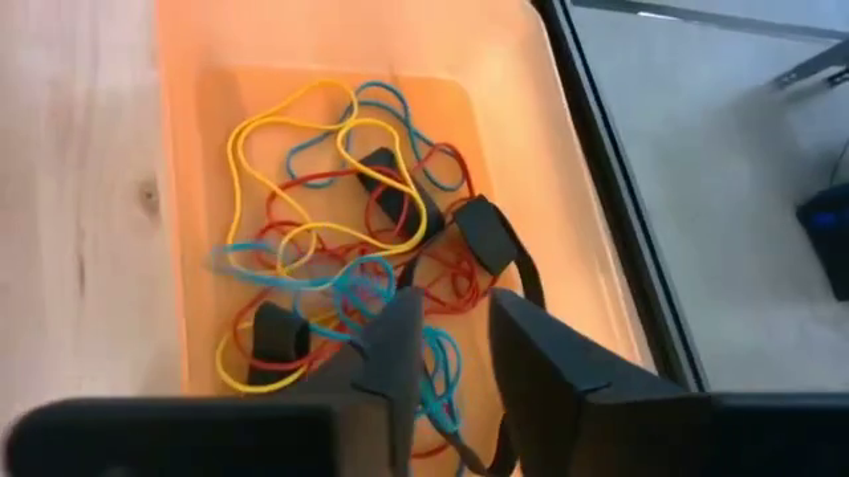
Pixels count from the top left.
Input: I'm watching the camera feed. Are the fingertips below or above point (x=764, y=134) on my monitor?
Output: below
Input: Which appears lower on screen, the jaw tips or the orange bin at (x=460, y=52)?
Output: the jaw tips
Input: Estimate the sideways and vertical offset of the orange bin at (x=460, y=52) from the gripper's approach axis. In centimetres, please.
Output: right 1.2, up 6.8
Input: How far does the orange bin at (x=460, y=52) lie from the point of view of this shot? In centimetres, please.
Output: 26.5
